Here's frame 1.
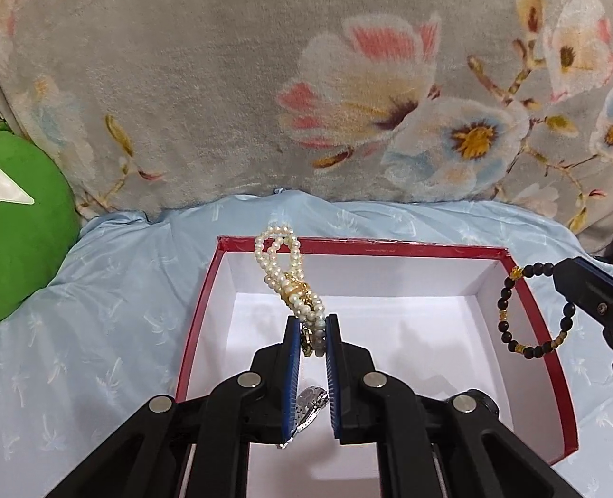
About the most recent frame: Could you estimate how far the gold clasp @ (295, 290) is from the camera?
I'd estimate 145 millimetres.
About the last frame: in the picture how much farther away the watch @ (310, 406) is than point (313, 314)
Around 108 millimetres, I think.
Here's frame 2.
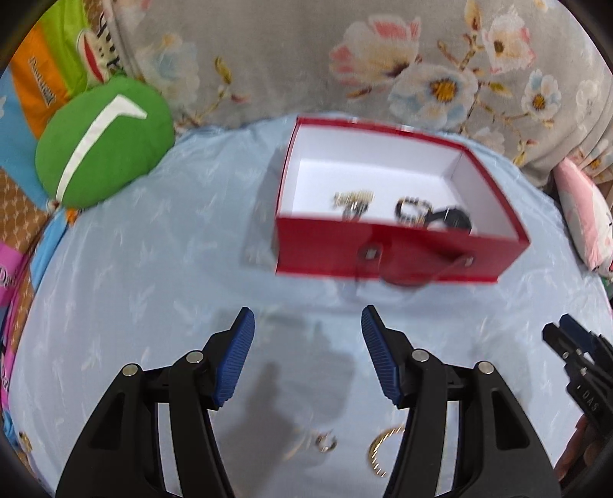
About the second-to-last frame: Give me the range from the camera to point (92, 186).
I'd estimate 379 millimetres.
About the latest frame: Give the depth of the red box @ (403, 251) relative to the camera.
230 millimetres.
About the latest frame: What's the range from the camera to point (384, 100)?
431 millimetres.
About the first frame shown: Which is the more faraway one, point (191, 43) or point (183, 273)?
Point (183, 273) is the farther one.
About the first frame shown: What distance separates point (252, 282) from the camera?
Roughly 329 millimetres from the viewpoint.
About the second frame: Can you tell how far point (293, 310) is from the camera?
245 millimetres.
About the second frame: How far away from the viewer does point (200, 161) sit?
Its depth is about 411 millimetres.
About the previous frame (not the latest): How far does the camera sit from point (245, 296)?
Point (245, 296) sits about 341 millimetres away.
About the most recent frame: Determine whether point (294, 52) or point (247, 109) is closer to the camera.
Closer: point (294, 52)
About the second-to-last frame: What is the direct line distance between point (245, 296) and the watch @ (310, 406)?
Just about 152 millimetres.
